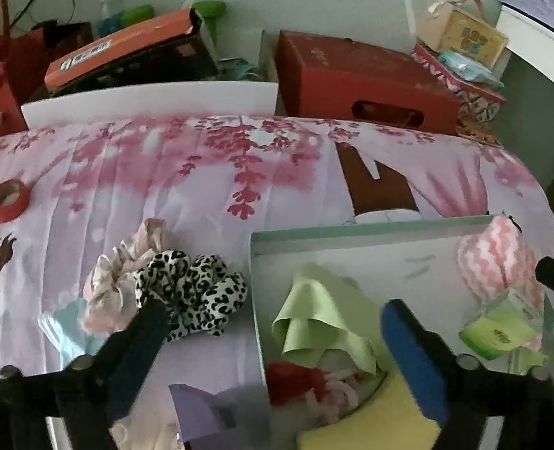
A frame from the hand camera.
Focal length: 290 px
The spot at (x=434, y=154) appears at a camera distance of 359 mm.
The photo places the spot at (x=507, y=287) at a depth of 189 mm.
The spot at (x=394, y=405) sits 141 mm from the camera.
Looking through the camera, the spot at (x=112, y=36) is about 275 mm away.
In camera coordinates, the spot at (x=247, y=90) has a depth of 353 mm.
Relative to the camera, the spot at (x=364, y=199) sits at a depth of 289 mm.
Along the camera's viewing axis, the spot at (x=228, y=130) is 332 mm out.
